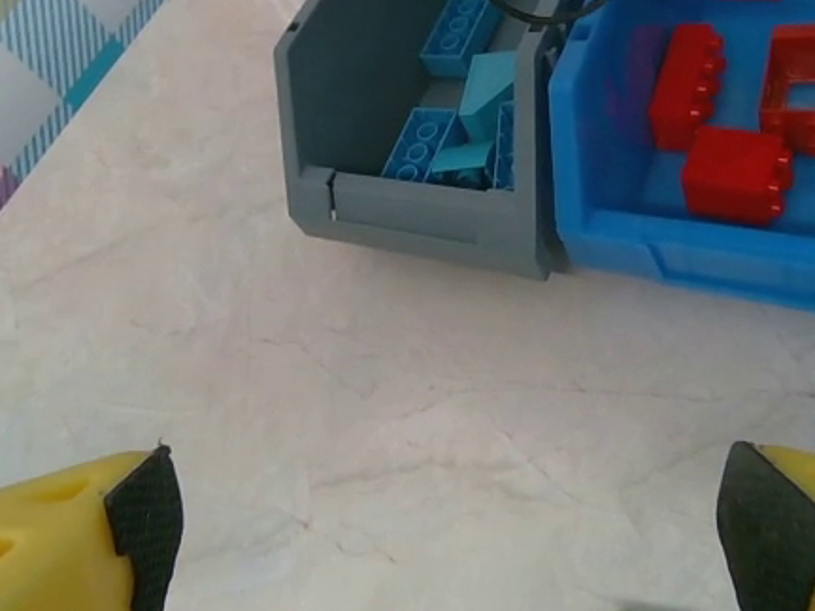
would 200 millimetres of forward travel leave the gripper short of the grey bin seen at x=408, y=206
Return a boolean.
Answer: true
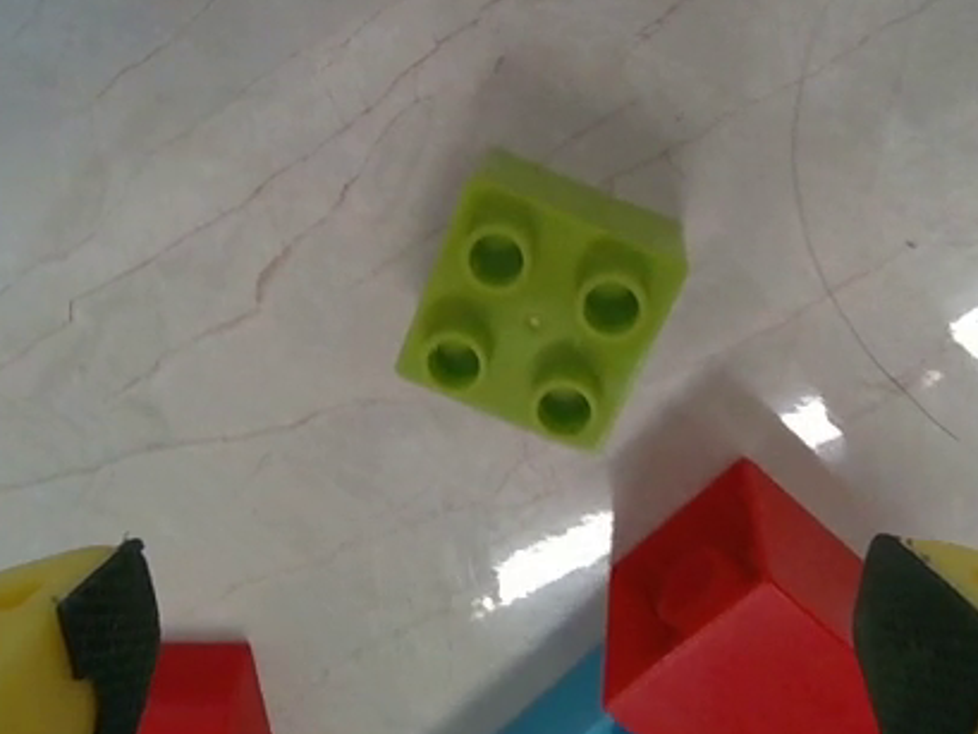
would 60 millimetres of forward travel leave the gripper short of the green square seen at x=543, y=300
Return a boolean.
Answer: false
